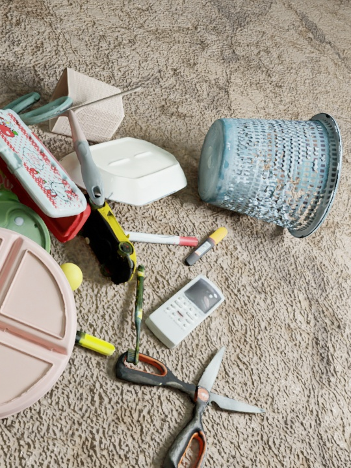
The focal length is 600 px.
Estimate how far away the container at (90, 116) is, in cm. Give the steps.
Edge pixels: (51, 95), (120, 124)
Real size ≈ 13.3 cm
Apparent size = √((120 - 51)² + (124 - 95)²) = 75 px
Distance from the camera = focal length · real size / apparent size = 600 · 13.3 / 75 = 106.4 cm
